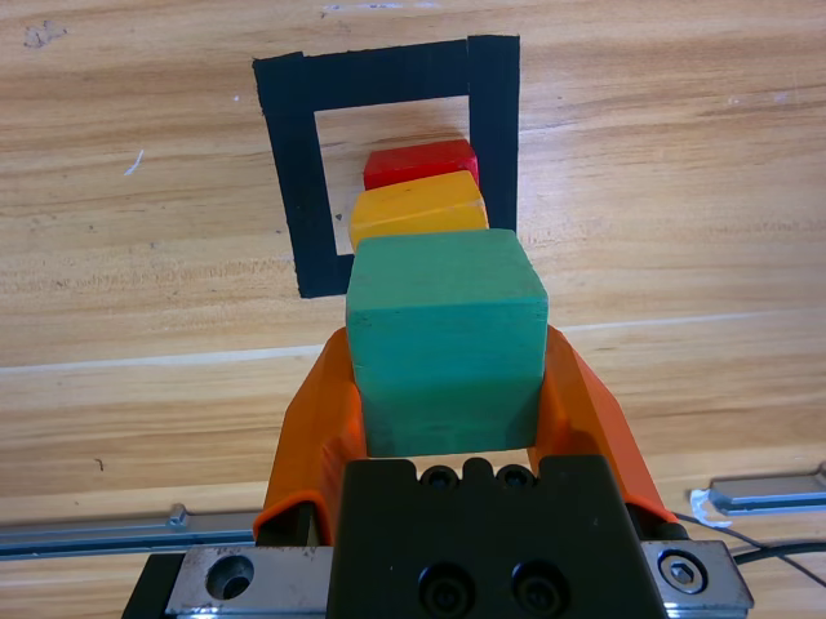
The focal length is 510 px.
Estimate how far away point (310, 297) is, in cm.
24.4
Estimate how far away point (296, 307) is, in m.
0.25
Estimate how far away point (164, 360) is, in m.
0.26
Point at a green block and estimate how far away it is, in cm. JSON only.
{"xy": [445, 308], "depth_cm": 9.8}
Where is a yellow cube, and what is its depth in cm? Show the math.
Position in the image: (443, 203)
Edges: (351, 219), (481, 198)
Size in pixels = √((481 - 351)² + (219 - 198)²) = 132 px
Actual size ≈ 3.9 cm
Depth = focal length × actual size / size in pixels = 510 × 3.9 / 132 = 15.1 cm
